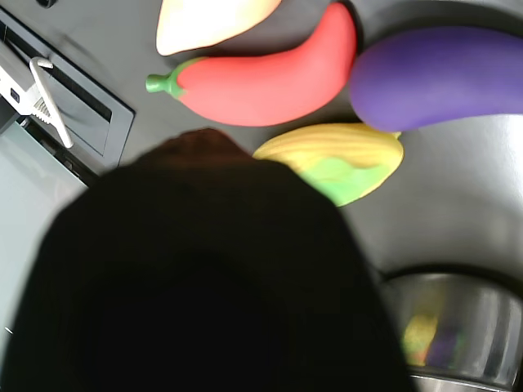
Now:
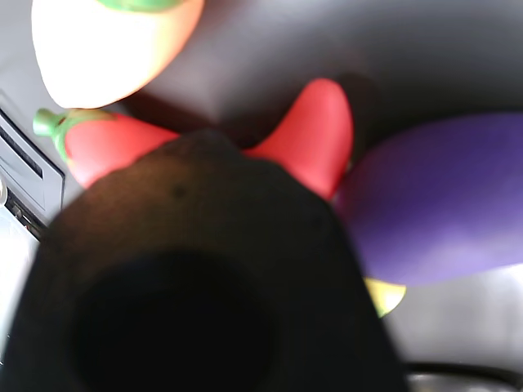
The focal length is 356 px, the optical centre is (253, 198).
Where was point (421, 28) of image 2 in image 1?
out of view
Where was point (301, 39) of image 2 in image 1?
out of view
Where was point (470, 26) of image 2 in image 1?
out of view
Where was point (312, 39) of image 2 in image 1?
out of view
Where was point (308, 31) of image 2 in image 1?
out of view
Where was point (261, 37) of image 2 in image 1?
out of view
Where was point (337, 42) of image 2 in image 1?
out of view
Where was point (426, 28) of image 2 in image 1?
out of view
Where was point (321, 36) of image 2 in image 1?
out of view
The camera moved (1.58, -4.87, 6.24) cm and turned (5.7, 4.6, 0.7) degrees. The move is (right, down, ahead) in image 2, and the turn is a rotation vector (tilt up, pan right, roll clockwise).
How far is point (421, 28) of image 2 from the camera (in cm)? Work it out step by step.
Match in image 1: out of view, so can't triangulate
Depth by eye: about 6.2 cm
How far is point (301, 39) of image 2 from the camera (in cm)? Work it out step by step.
Match in image 1: out of view, so can't triangulate
Depth by eye: about 7.7 cm
